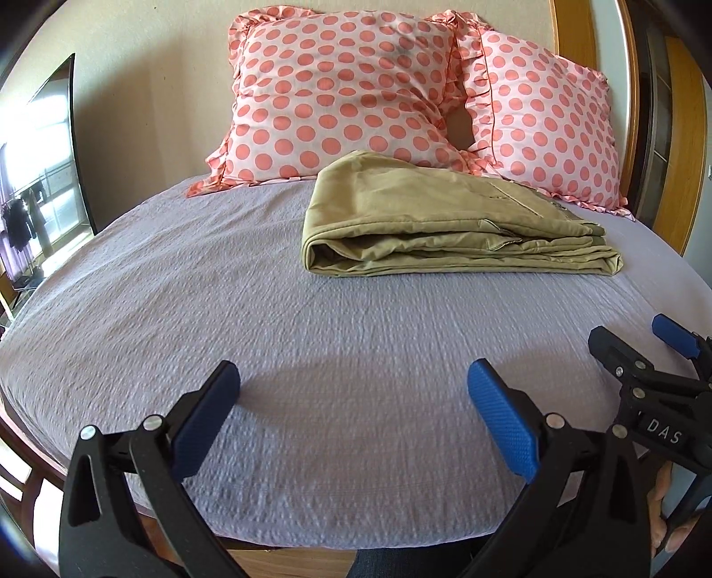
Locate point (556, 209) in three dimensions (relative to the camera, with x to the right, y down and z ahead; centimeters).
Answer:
(23.0, -9.2, 23.9)

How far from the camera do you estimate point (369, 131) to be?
14.14 inches

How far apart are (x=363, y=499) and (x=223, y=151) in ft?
1.630

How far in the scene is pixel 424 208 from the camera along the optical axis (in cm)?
21.3

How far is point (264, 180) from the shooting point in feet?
1.217

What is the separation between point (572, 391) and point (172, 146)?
0.801m

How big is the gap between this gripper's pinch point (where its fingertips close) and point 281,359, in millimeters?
36

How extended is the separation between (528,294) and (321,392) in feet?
0.485

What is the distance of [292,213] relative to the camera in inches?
10.50

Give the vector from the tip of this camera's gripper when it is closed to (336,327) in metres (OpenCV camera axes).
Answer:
(-0.009, -0.016, 0.008)

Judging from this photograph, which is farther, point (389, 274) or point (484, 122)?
point (484, 122)

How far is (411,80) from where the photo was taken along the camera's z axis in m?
0.371

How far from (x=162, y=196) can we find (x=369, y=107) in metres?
0.384

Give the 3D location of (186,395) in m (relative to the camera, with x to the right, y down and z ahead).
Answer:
(-0.058, 0.036, 0.076)

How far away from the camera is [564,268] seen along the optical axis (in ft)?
0.579

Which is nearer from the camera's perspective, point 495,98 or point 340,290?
point 340,290

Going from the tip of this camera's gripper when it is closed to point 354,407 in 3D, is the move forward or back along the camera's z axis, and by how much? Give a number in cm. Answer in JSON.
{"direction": "back", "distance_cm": 2.9}

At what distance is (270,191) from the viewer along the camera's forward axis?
0.326 meters

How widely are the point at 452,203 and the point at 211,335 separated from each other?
219mm

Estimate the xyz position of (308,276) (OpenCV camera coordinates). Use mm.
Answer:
(-30, -9, 175)

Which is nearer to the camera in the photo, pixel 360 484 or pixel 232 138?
pixel 360 484

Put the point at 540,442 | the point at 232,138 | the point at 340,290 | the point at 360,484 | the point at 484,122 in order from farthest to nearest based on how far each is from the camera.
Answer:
the point at 484,122 > the point at 232,138 > the point at 340,290 > the point at 360,484 > the point at 540,442

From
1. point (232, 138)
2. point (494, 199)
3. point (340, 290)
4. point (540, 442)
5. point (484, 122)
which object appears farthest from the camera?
point (484, 122)

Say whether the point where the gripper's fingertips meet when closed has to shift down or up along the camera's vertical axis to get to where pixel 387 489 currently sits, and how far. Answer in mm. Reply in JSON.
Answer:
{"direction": "down", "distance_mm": 33}

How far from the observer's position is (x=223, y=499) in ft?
0.218

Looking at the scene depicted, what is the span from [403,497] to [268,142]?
0.427 m

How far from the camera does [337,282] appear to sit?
16.9 cm
